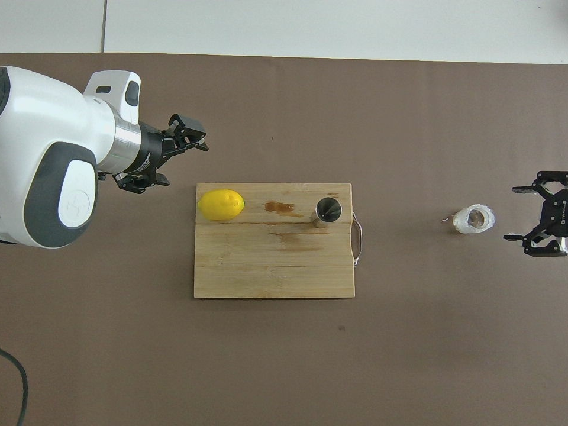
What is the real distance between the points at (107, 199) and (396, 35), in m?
0.757
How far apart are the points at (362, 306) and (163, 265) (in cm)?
43.2
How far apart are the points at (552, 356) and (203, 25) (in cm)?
105.1
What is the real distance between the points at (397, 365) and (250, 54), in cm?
75.5
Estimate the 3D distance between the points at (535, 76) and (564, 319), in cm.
54.6
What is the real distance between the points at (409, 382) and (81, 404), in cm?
66.7
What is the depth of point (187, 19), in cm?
94.2
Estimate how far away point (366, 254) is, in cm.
86.9
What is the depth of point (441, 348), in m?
0.848
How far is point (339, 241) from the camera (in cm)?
85.6
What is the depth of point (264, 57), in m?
0.930
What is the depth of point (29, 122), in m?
0.385
